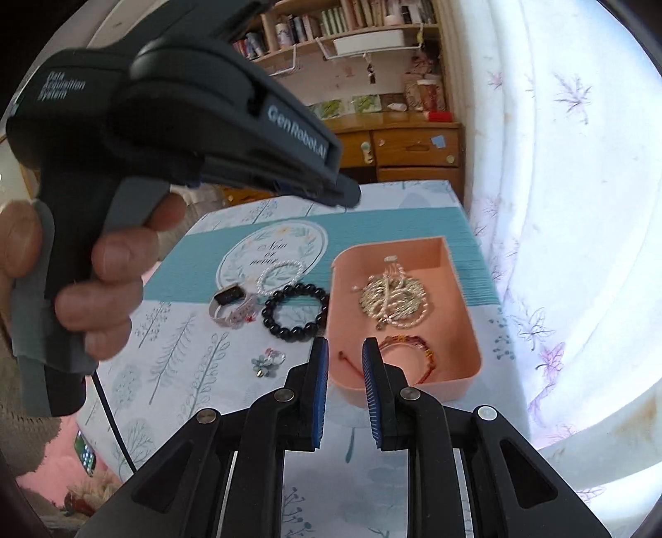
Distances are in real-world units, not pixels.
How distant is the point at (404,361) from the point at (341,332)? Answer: Somewhere around 7.1 centimetres.
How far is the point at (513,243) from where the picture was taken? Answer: About 47.7 centimetres.
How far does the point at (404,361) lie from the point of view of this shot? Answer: About 23.6 centimetres from the camera.
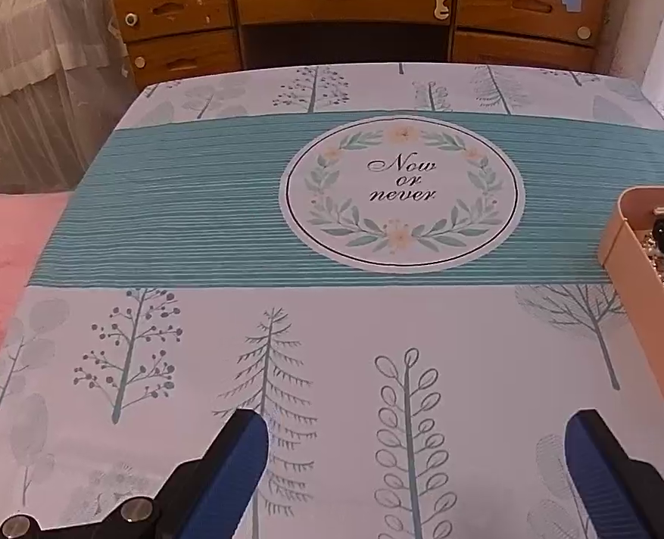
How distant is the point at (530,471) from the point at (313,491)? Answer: Somewhere around 11.8 centimetres.
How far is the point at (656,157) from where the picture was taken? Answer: About 38.9 centimetres.
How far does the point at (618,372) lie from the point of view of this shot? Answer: About 24.8 centimetres from the camera.
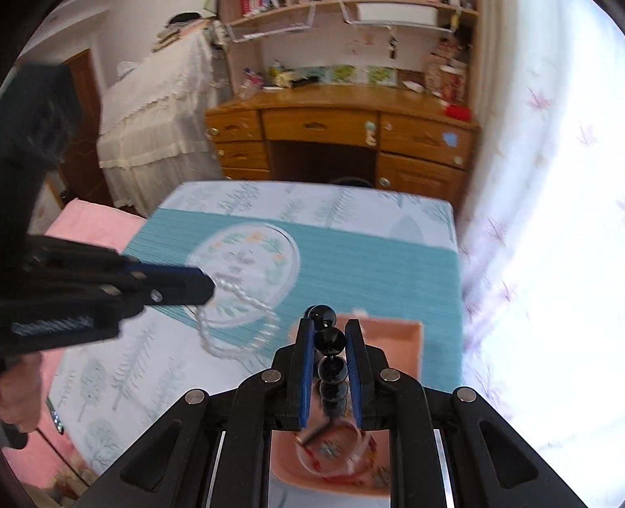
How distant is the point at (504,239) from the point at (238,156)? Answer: Somewhere around 115.5 centimetres.
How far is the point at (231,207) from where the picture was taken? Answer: About 55.2 centimetres.
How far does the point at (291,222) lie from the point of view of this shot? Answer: About 48.6 centimetres from the camera.
